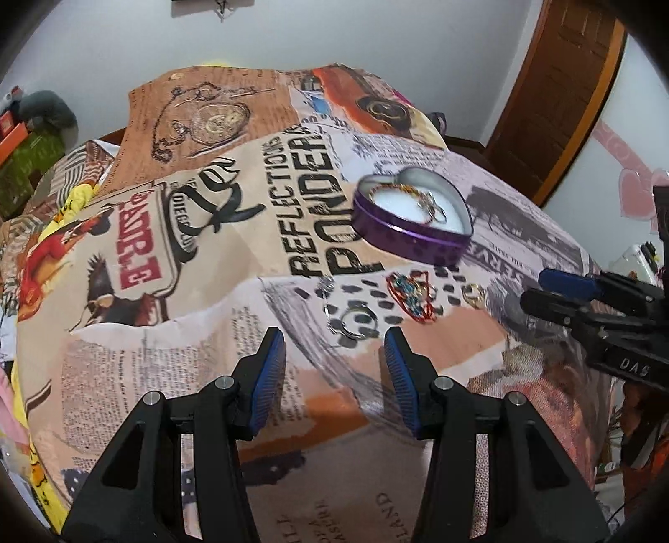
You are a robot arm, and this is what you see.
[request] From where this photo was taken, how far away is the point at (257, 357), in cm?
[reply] ~9.2 cm
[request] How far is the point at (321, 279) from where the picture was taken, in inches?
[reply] ~6.6 in
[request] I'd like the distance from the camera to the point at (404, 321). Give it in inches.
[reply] ~6.0 in
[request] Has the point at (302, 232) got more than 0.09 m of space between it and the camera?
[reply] Yes
